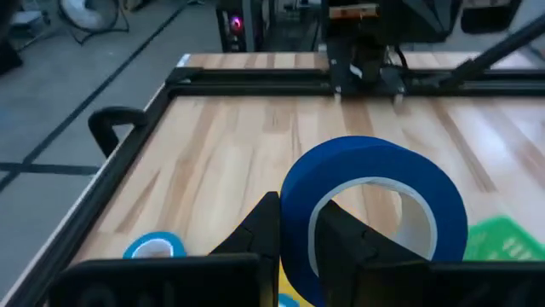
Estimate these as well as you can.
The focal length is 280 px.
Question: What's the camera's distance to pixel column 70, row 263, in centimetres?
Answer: It's 29.2 centimetres away.

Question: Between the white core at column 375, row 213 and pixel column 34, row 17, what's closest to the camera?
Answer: The white core at column 375, row 213 is closer.

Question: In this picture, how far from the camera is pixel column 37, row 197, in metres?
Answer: Its depth is about 1.448 metres.

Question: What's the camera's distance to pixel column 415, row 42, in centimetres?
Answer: Roughly 25.8 centimetres.

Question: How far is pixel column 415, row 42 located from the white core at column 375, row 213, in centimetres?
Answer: Best guess: 18.7 centimetres.

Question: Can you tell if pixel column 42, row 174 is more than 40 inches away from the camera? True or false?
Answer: True

